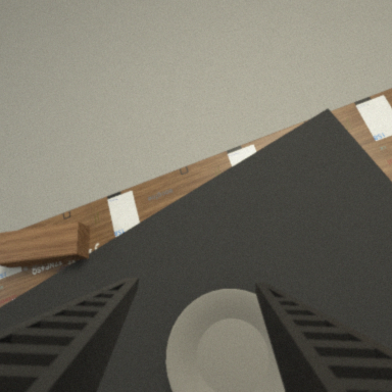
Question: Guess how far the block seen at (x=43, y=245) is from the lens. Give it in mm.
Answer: 476 mm

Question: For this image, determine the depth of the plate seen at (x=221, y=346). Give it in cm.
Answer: 41.3 cm

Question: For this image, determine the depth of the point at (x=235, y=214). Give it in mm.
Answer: 465 mm

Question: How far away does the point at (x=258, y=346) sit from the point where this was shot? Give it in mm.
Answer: 404 mm

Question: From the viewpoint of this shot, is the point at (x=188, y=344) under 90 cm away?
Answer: Yes

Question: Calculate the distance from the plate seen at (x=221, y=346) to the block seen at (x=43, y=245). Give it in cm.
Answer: 25.9 cm

